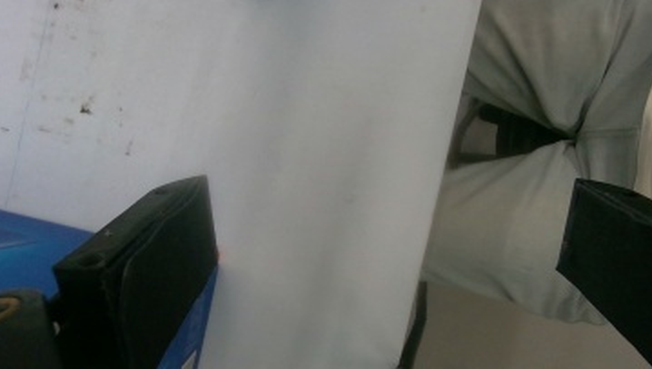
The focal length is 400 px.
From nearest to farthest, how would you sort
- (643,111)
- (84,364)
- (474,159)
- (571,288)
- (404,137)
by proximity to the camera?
(84,364), (404,137), (643,111), (571,288), (474,159)

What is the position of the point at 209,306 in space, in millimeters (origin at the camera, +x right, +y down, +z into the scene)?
(-82, 87, 286)

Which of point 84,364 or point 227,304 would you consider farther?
point 227,304

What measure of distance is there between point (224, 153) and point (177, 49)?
0.081m

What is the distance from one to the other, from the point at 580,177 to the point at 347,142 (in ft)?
0.953

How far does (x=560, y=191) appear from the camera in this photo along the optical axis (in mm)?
405

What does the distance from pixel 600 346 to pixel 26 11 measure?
4.016ft

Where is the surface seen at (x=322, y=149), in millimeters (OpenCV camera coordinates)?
(-2, -25, 283)

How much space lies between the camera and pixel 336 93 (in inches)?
11.07

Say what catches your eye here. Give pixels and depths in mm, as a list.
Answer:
- box [0, 242]: 221 mm

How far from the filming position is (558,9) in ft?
1.290

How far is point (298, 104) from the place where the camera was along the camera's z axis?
0.282 metres

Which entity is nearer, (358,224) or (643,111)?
(358,224)

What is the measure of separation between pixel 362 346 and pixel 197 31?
0.836 ft

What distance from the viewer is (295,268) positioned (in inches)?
11.25

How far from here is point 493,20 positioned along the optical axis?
41.4 centimetres

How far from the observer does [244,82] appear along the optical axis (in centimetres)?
28.3

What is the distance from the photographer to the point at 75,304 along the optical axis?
0.211 feet
